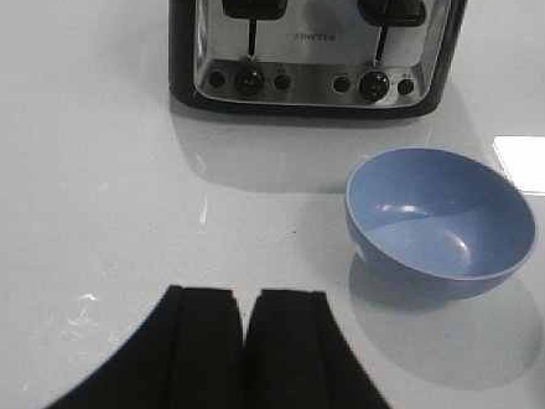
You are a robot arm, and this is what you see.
the blue bowl real width ... 13 centimetres
